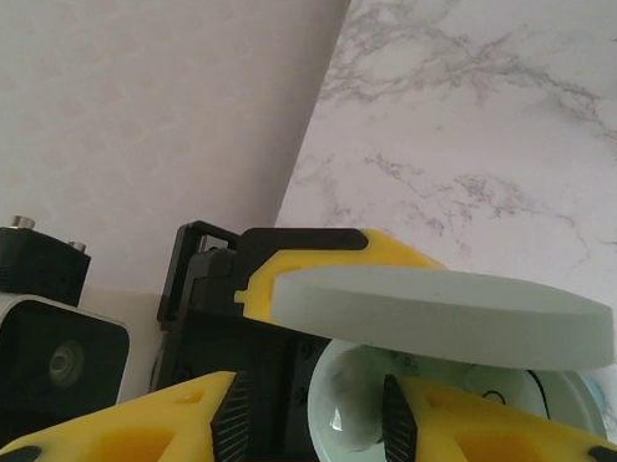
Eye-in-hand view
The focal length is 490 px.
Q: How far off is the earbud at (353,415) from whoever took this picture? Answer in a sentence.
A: The depth is 10.4 cm.
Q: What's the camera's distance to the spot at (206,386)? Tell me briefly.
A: Roughly 8.4 cm.
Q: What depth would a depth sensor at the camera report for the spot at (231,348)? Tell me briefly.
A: Roughly 15.0 cm.
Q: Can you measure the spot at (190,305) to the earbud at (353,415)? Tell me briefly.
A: Just about 6.4 cm.
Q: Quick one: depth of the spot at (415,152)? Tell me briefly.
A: Roughly 55.3 cm.
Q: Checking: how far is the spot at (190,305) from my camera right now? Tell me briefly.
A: About 14.6 cm.
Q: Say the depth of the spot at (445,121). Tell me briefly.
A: 53.0 cm, roughly.
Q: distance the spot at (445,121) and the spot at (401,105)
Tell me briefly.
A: About 7.4 cm.
